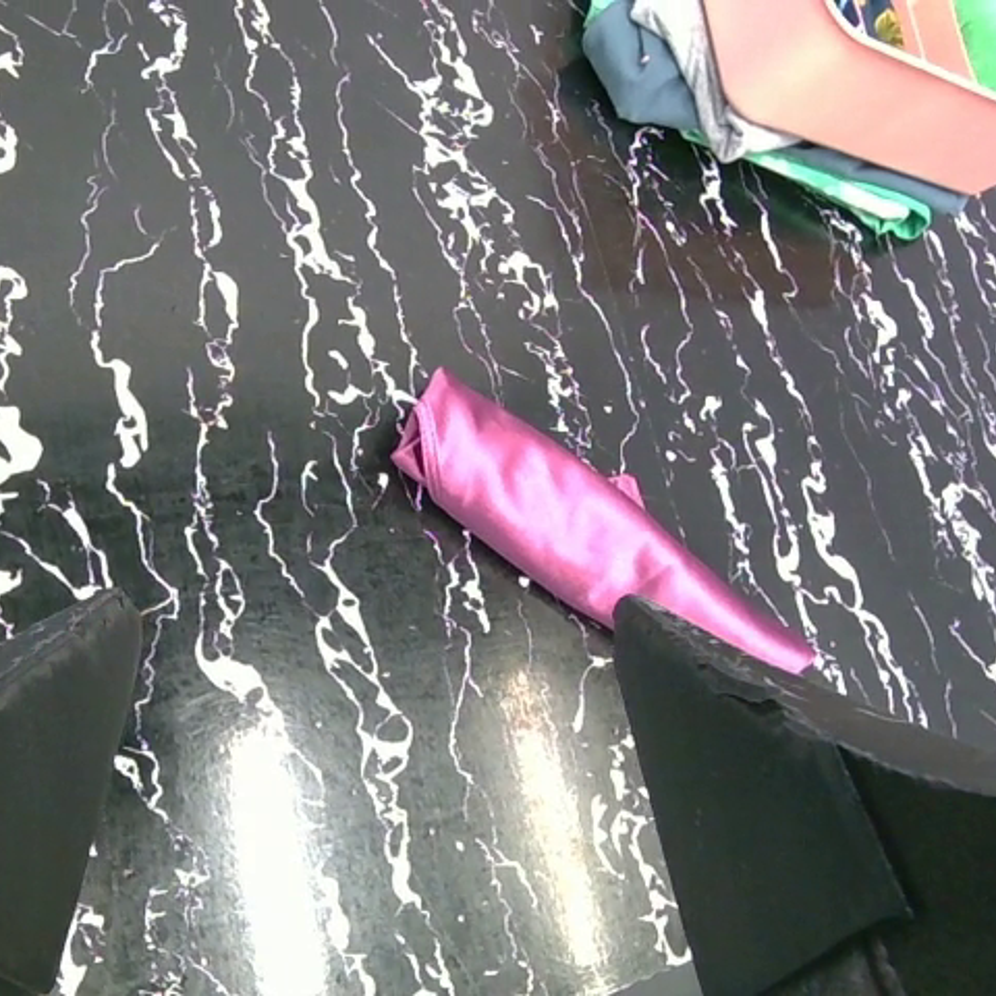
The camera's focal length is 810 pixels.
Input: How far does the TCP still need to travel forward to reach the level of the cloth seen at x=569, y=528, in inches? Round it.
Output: 7 inches
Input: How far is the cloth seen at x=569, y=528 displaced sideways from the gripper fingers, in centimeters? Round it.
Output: Right: 9 centimeters
